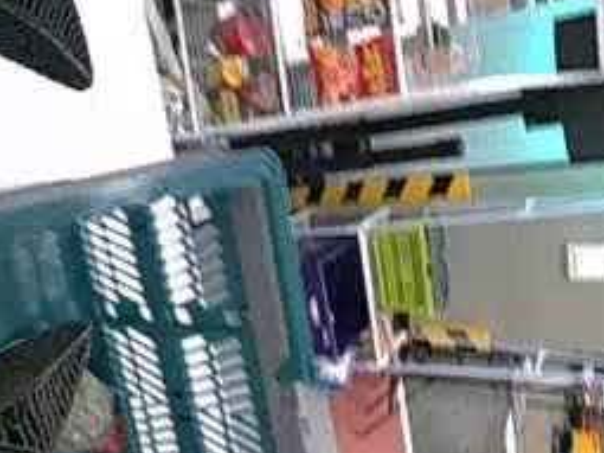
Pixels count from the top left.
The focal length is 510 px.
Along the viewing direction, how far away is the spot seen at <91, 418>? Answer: The depth is 0.428 m.
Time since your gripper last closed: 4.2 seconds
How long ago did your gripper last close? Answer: 4.2 seconds ago
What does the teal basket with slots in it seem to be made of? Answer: Plastic
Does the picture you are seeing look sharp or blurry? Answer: Blurry
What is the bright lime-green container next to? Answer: It is next to a dark purple container.
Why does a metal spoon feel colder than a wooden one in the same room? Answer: Metal conducts heat away from the skin faster than wood does.
